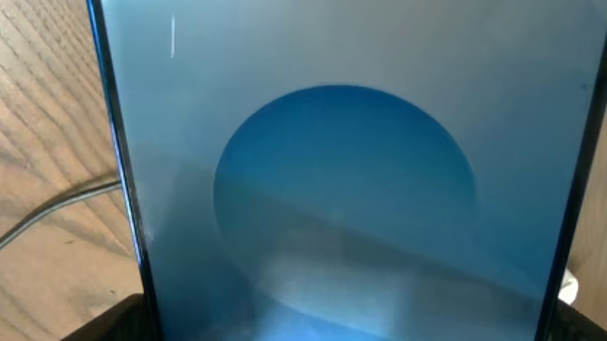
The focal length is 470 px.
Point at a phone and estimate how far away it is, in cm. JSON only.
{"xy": [357, 42], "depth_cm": 6.7}
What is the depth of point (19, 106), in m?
0.224
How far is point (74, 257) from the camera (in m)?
0.286
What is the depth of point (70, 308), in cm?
30.9
